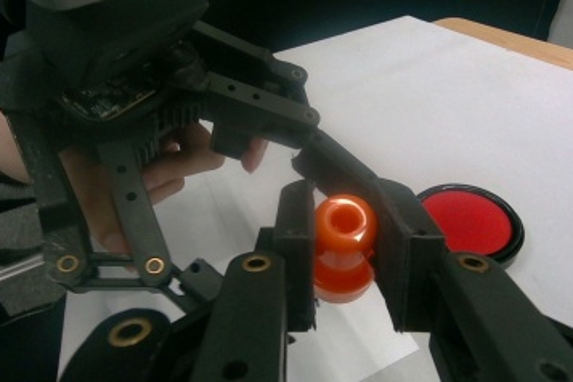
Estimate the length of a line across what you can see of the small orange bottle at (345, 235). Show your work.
True size ≈ 2.9 cm
Edges: (344, 302), (347, 195)
Size in pixels = √((347 − 344)² + (302 − 195)²) = 107 px
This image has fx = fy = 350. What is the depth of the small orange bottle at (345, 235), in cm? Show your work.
Depth = focal length × true size ÷ size in pixels = 350 × 2.9 ÷ 107 = 9.5 cm
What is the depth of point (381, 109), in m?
0.35
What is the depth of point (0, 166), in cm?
15.6
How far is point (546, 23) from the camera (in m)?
1.36
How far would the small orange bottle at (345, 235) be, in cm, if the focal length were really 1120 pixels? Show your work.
Depth = focal length × true size ÷ size in pixels = 1120 × 2.9 ÷ 107 = 30.4 cm
